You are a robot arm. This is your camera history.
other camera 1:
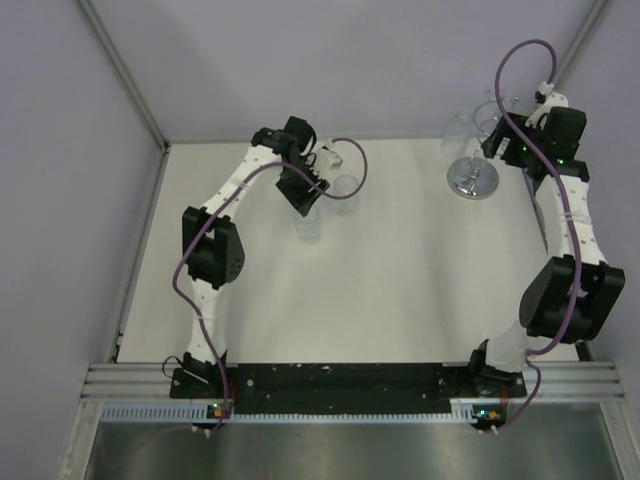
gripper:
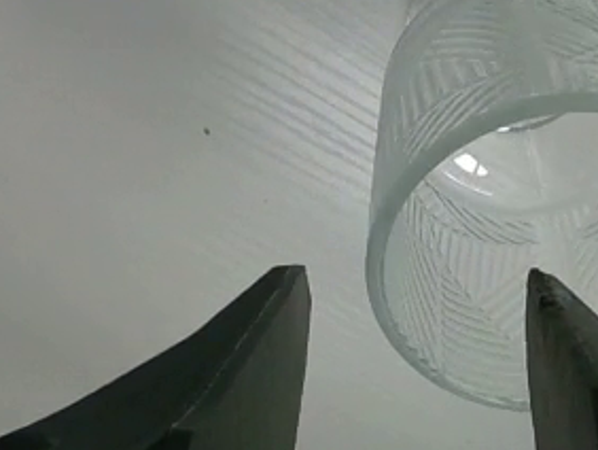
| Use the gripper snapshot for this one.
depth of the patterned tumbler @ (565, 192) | 25.3 cm. |
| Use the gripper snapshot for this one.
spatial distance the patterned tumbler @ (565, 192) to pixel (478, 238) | 3.1 cm. |
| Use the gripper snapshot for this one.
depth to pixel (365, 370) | 30.8 cm. |
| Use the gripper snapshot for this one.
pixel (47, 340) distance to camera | 31.7 cm. |
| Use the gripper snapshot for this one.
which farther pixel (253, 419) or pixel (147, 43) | Pixel (147, 43). |
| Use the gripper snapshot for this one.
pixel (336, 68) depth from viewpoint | 24.1 cm. |
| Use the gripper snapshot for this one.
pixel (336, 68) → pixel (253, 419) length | 15.1 cm. |
